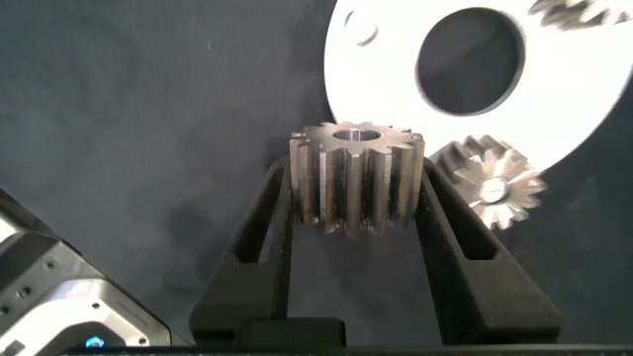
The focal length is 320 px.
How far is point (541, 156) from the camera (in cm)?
16.4
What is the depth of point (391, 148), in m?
0.095
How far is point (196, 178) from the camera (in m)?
0.203
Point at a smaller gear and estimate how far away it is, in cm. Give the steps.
Pixel: (491, 173)
Endpoints: (464, 141), (527, 217)
Apparent size = √((527 - 464)² + (217 - 141)²) = 99 px
Actual size ≈ 4.6 cm
Depth = focal length × actual size / apparent size = 320 × 4.6 / 99 = 14.9 cm
